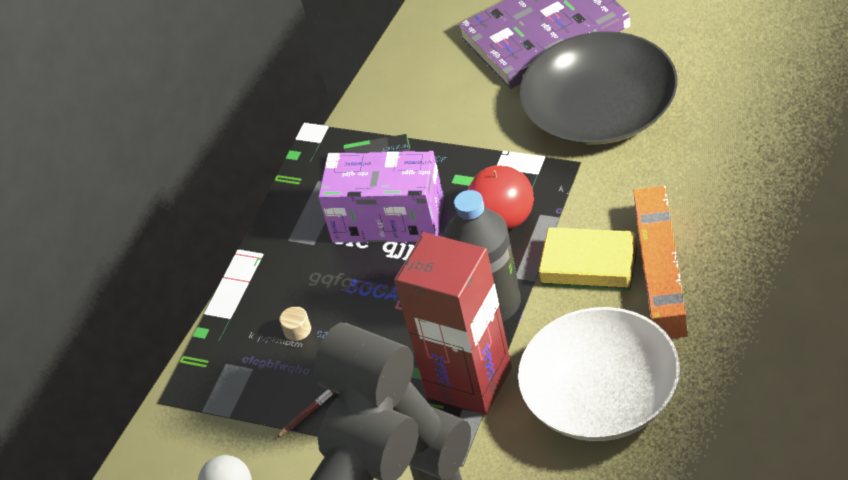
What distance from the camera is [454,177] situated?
7.117ft

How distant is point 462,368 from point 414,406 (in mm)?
265

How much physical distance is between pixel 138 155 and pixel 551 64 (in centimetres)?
60.1

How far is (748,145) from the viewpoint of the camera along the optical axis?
2.127 meters

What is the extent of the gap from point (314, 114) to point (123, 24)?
23.17 inches

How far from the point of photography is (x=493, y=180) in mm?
2057

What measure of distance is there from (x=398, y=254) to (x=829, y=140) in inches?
20.65

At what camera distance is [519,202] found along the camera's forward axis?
80.89 inches

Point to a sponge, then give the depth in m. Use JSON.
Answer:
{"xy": [588, 259], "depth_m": 2.015}

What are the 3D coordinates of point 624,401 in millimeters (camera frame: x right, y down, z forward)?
(213, 172, 1910)

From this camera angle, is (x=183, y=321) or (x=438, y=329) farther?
(x=183, y=321)

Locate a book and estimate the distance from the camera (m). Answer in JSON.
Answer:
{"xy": [535, 30], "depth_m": 2.286}

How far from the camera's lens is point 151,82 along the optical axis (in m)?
2.446

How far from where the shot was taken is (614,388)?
75.71 inches

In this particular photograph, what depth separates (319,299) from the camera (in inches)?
81.77

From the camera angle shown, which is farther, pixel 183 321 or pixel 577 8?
pixel 183 321

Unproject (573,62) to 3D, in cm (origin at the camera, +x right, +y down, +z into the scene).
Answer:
(18.7, -22.2, 224.5)

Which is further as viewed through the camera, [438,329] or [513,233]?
[513,233]

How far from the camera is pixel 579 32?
227.0 cm
